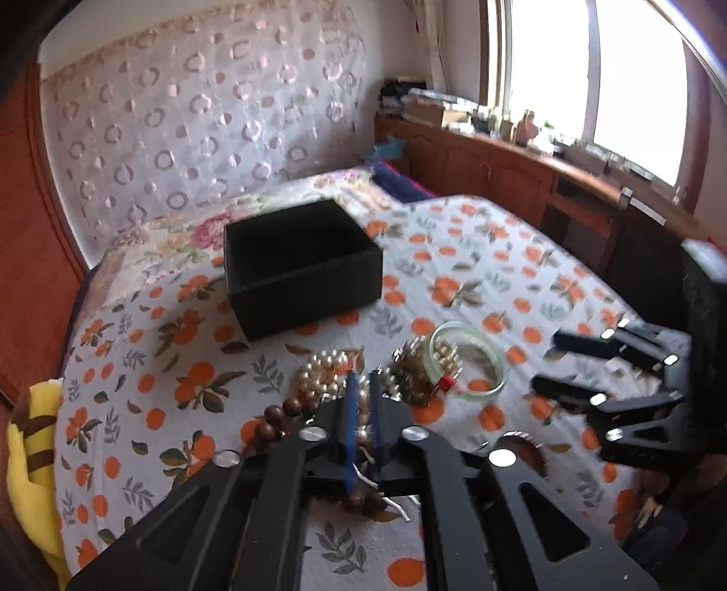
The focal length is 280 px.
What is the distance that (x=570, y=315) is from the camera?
9.60 inches

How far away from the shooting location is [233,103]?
1.330 m

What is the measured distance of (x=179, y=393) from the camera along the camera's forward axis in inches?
7.43

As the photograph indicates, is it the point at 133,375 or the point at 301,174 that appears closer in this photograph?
the point at 133,375

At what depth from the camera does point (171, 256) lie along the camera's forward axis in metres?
0.836

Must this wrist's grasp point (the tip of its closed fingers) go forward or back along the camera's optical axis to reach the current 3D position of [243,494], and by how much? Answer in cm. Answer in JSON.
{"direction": "back", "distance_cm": 7.3}

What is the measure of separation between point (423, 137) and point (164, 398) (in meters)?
1.918

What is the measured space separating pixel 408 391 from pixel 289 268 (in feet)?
0.651

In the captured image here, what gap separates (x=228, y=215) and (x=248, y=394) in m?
1.066

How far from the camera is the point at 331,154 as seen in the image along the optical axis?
1.901m

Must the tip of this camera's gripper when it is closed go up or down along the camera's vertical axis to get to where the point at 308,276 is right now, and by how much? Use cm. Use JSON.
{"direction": "up", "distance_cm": 5.9}

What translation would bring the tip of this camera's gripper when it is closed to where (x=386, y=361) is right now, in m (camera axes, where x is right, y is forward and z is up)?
(0.018, 0.084, -0.005)

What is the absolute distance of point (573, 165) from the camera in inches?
40.47

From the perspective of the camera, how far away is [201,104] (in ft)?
4.006

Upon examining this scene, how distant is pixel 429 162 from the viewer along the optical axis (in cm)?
163.0

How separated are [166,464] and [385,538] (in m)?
0.160

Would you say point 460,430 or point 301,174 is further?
point 301,174

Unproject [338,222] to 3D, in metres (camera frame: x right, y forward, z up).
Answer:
(-0.027, 0.299, 0.096)

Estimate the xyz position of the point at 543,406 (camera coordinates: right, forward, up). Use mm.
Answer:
(141, 177, -76)

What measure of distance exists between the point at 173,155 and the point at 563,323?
2.104 metres

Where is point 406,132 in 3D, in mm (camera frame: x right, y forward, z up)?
(306, 1670, 1245)

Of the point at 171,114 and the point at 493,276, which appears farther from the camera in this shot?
the point at 171,114

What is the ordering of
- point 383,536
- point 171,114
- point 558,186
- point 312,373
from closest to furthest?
point 383,536 → point 312,373 → point 558,186 → point 171,114

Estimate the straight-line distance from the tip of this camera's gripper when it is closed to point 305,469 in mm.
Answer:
67

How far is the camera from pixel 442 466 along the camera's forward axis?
0.063m

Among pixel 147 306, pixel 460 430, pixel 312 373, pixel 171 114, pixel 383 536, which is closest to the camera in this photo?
pixel 383 536

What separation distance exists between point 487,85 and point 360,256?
2005mm
